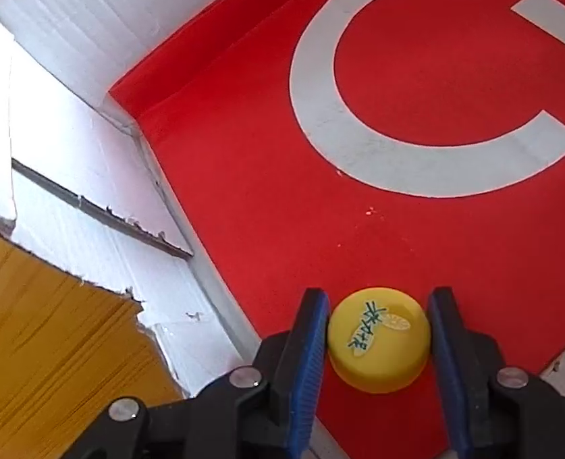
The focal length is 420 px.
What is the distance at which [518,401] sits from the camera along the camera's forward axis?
6.3cm

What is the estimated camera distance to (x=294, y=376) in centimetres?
8.3

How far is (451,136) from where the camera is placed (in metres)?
0.150

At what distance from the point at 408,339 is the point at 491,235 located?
0.193 feet

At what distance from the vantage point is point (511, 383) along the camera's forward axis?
6.9 cm

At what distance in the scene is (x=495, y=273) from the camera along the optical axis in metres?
0.131

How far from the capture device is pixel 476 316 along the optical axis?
129mm

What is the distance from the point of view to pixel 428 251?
14.3 centimetres

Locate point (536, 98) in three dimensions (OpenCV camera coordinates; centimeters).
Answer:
(10.2, -5.3, 13.8)

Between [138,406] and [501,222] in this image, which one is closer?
[138,406]

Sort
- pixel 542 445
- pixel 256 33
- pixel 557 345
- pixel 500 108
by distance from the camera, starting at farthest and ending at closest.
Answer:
pixel 256 33
pixel 500 108
pixel 557 345
pixel 542 445

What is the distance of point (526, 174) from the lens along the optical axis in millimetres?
134

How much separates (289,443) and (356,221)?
101mm

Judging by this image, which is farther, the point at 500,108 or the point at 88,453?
the point at 500,108

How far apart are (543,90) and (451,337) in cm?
11.8

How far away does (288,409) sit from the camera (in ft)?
0.250

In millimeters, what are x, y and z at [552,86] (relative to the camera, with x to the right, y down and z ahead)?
(110, -59, 136)

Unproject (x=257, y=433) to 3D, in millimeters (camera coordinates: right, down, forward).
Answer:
(-7, 39, 73)

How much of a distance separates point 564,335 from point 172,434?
124 mm

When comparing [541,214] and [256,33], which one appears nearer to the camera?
[541,214]

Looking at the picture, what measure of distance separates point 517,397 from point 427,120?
4.78 inches

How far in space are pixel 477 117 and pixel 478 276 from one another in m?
0.065

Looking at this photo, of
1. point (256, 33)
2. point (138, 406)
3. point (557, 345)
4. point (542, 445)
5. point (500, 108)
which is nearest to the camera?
point (542, 445)
